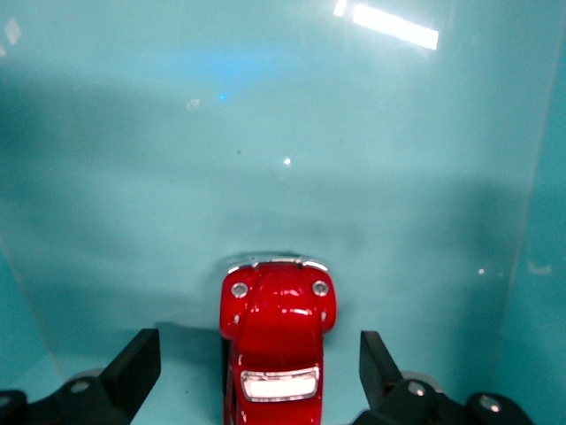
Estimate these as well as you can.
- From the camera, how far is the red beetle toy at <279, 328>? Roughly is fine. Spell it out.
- Twelve centimetres.
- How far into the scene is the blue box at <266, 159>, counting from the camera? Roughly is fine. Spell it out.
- Thirteen centimetres.
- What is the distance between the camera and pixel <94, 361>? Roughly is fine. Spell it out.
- Fifteen centimetres.
